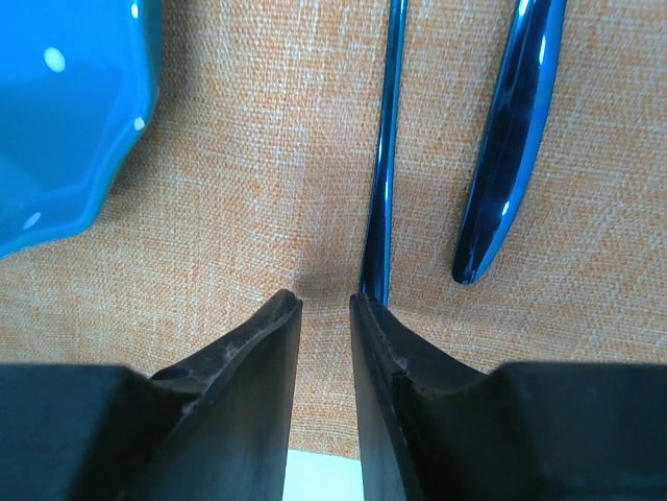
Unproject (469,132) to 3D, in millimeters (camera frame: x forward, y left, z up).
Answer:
(131, -45, 37)

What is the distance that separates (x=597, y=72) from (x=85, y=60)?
155mm

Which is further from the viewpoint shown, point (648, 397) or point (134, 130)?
point (134, 130)

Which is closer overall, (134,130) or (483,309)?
(134,130)

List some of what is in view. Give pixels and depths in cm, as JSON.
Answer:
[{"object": "thicker blue handle", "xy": [512, 136], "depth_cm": 12.2}, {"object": "thin blue utensil handle", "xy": [383, 136], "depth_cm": 13.2}]

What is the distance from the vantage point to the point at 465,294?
0.157 meters

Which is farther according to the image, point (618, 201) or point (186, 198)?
point (186, 198)

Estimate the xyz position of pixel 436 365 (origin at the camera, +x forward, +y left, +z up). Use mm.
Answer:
(80, -21, -23)

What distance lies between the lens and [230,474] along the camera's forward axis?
0.063 metres

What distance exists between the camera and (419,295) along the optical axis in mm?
161

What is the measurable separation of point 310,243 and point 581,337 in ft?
0.365

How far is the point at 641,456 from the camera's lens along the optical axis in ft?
0.095

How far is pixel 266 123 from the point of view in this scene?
0.459 feet

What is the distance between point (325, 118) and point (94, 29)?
7.5 cm

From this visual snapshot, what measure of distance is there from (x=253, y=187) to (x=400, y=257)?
6.1 centimetres

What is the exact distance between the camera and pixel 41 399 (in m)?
0.031

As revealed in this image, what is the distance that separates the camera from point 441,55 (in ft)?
0.402

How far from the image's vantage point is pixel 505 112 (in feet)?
0.395
